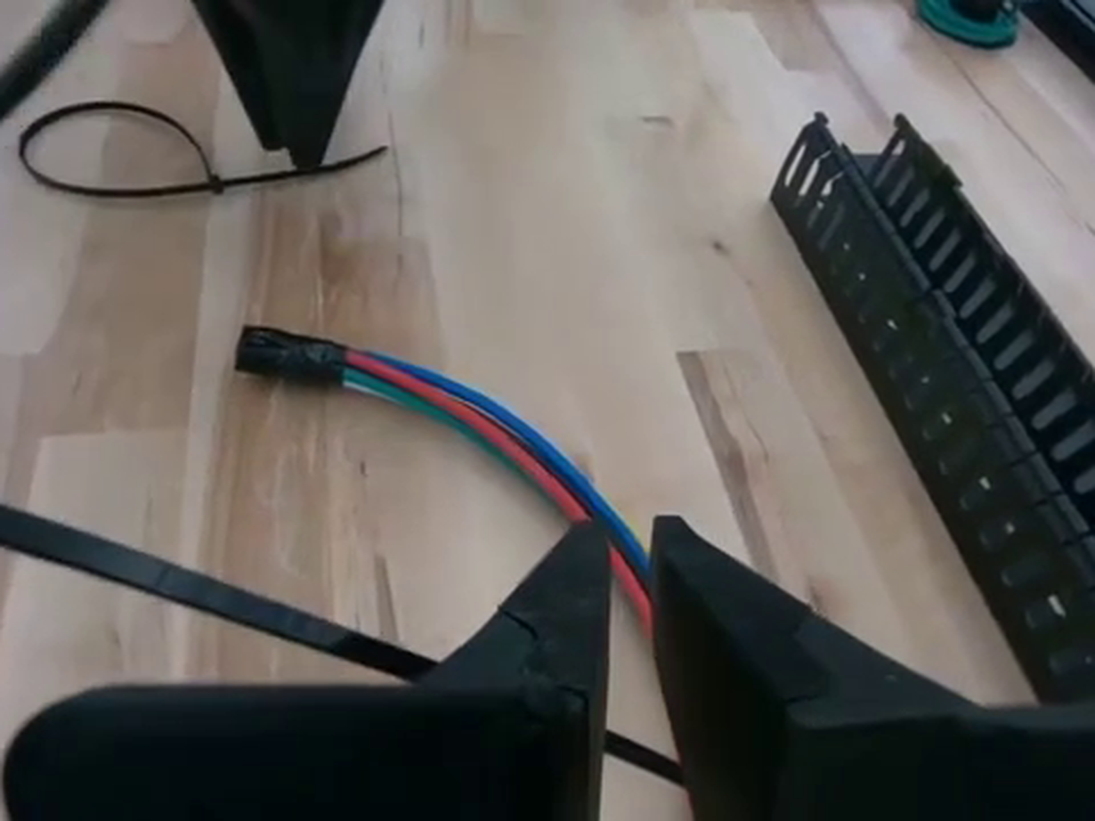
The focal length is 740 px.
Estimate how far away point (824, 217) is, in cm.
32.1
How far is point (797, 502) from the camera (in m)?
0.262
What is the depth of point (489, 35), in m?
0.406
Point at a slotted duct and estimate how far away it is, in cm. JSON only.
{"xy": [988, 411], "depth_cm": 24.7}
